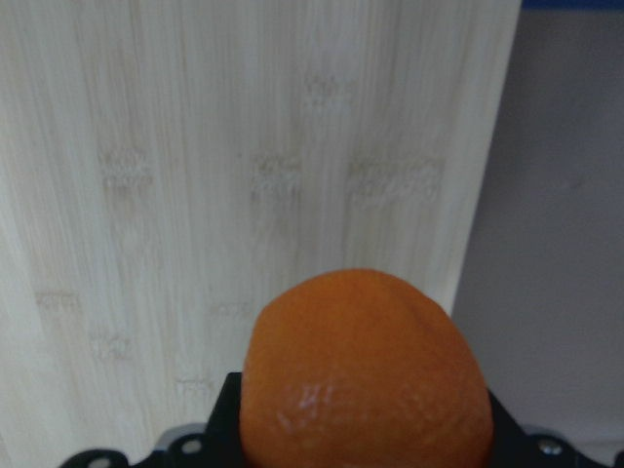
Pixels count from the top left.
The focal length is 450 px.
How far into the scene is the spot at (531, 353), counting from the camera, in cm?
I'd say 26.9 cm.
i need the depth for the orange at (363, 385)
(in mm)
It's 106 mm away.
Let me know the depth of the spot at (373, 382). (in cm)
Roughly 10.7 cm.
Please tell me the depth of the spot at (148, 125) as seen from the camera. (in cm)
Around 18.4 cm.
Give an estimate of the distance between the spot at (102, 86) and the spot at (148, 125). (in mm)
Around 22 mm.
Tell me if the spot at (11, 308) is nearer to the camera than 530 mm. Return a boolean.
True
